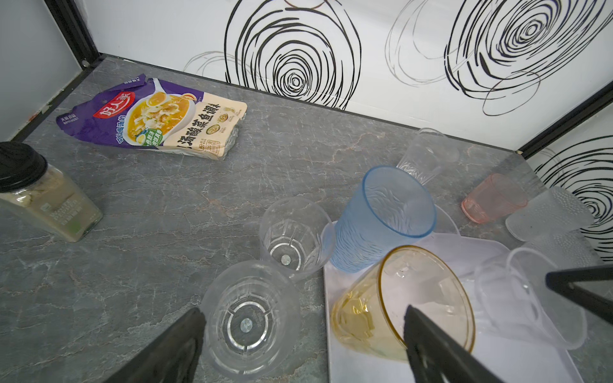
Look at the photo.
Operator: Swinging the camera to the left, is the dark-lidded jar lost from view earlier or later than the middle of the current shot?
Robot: later
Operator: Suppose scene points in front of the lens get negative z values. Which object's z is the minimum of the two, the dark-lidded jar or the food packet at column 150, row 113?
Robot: the food packet
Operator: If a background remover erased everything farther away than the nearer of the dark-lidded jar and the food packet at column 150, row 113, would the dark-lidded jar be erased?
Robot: no
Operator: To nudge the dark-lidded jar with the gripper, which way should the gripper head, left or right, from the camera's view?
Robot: left
